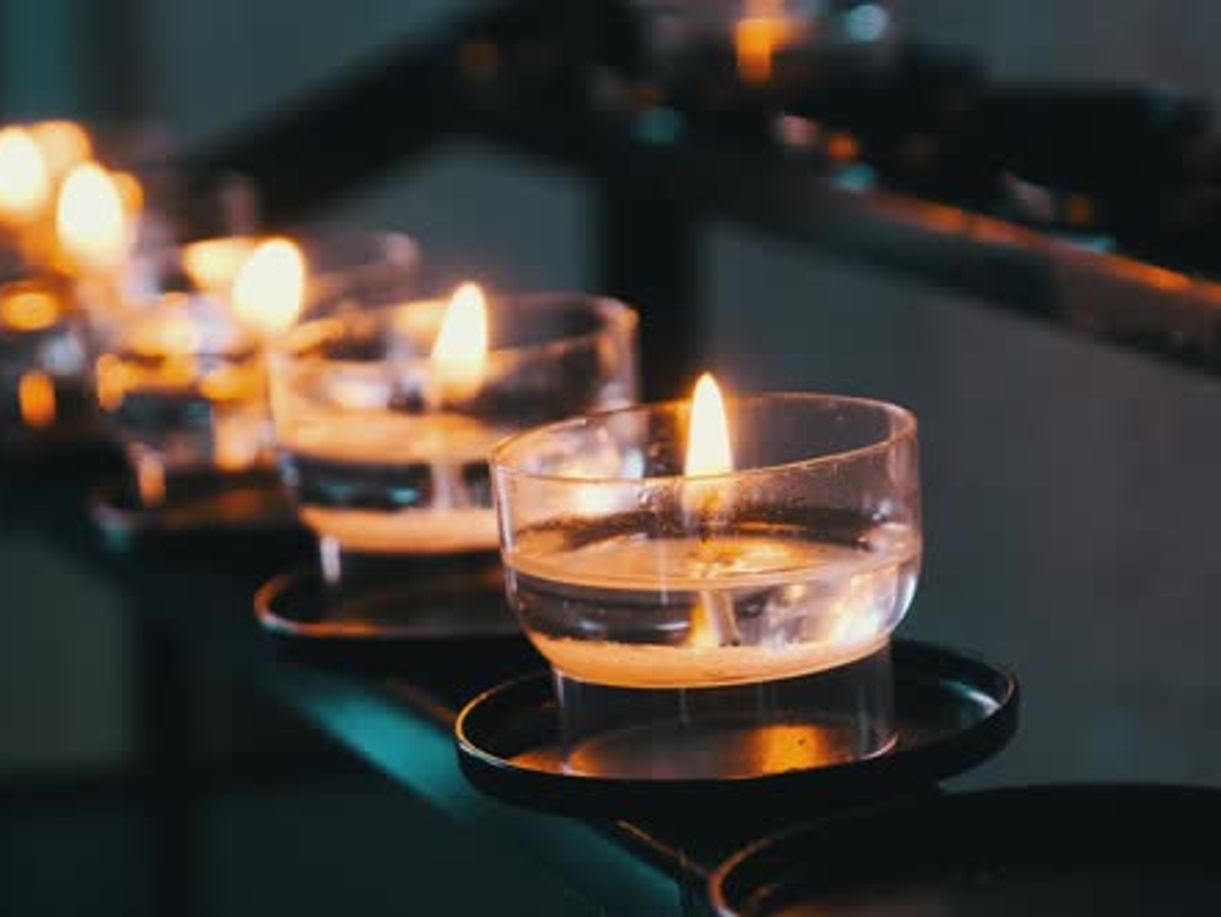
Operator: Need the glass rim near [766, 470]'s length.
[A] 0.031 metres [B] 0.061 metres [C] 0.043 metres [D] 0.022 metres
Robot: [B] 0.061 metres
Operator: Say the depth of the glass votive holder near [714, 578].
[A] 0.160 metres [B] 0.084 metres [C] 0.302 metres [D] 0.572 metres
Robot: [D] 0.572 metres
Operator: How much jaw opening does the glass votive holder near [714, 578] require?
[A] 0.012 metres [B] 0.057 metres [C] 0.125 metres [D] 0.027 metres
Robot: [B] 0.057 metres
